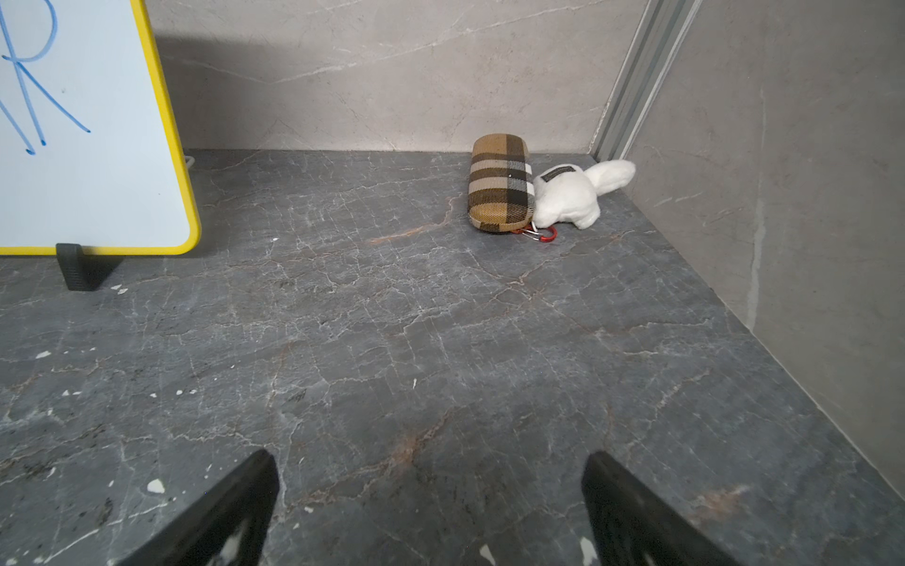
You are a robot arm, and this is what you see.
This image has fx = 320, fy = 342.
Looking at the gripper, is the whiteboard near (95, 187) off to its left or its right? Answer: Left
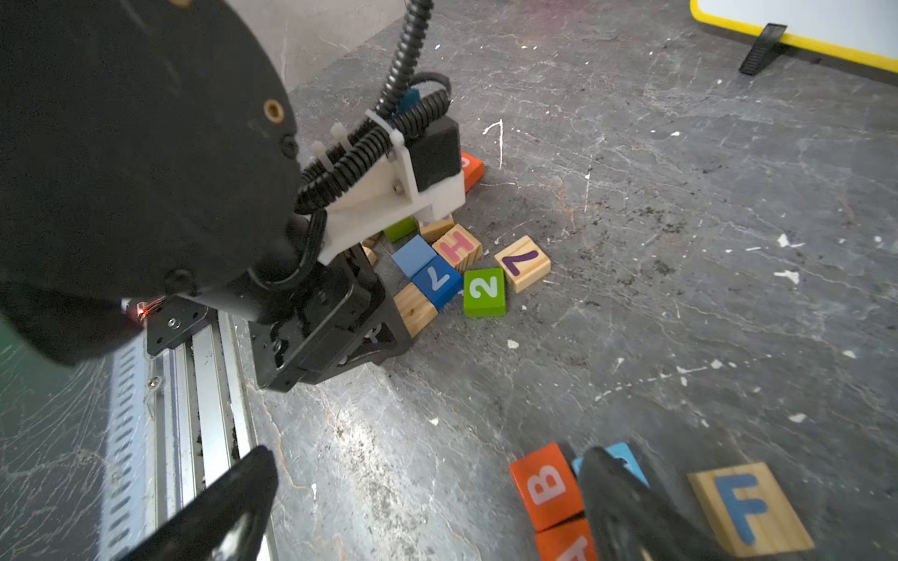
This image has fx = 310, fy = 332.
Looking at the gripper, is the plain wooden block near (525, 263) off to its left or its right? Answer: Right
